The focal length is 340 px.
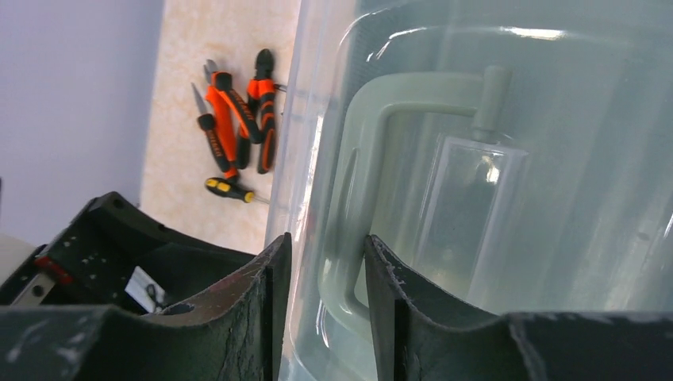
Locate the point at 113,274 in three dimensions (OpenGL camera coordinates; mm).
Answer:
(-139, -51, -212)

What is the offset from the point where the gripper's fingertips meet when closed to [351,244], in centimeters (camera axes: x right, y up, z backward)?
(1.1, -0.2, 0.0)

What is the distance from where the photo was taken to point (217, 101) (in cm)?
47.5

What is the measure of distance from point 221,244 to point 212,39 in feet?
1.008

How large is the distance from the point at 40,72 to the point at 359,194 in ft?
2.092

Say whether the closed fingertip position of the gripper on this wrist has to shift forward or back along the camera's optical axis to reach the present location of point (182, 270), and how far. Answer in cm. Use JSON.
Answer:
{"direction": "forward", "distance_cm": 9.0}

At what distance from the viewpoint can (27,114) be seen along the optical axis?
53.7 cm

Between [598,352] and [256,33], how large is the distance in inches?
19.52

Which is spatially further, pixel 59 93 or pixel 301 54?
pixel 59 93

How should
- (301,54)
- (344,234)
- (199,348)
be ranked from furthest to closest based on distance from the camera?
(301,54) → (344,234) → (199,348)

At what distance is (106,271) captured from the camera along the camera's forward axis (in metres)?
0.207

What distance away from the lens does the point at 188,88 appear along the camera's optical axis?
54.3 centimetres

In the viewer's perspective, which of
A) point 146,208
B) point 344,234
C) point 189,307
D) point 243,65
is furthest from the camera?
point 146,208

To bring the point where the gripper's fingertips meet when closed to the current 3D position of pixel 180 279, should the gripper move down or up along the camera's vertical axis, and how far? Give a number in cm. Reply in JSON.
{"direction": "down", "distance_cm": 4.1}

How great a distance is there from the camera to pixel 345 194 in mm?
151

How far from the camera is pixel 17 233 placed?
23.16 inches

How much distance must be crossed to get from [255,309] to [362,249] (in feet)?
0.251

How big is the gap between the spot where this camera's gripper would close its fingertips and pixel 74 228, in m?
0.158

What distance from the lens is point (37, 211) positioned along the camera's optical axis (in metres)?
0.598

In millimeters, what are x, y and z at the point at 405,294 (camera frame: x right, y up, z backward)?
(17, -24, -82)

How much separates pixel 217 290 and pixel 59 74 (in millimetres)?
663

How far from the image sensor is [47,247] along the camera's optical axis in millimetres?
187

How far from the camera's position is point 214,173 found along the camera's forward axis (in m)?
0.526

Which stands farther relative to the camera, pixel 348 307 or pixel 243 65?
pixel 243 65

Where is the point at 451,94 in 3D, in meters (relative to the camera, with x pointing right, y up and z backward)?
(0.045, 0.038, -0.132)

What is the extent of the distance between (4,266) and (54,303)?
0.115ft

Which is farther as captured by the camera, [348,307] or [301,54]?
[301,54]
